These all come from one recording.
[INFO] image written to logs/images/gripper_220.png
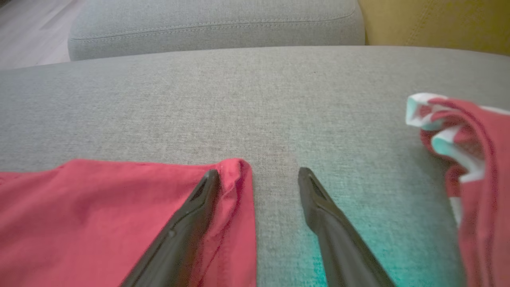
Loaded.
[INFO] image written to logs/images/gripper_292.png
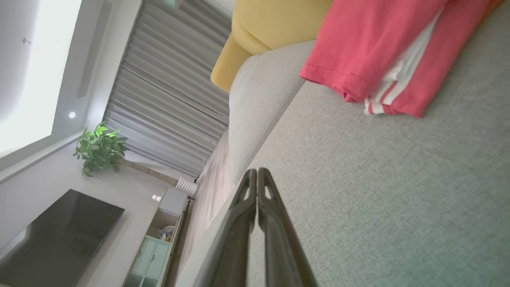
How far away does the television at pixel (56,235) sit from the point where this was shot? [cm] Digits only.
194.5

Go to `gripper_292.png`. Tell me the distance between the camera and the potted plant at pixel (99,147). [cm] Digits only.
286.9

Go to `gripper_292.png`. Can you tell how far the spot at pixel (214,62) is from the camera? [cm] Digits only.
334.8

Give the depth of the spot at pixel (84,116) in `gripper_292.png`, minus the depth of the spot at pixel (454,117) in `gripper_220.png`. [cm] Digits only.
340.1

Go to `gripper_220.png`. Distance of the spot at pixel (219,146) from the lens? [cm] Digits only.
11.9

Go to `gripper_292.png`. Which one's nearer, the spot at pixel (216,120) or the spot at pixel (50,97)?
spot at pixel (50,97)

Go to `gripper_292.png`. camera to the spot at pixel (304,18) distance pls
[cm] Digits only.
57.1

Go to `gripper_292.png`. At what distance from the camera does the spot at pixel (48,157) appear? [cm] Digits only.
272.1

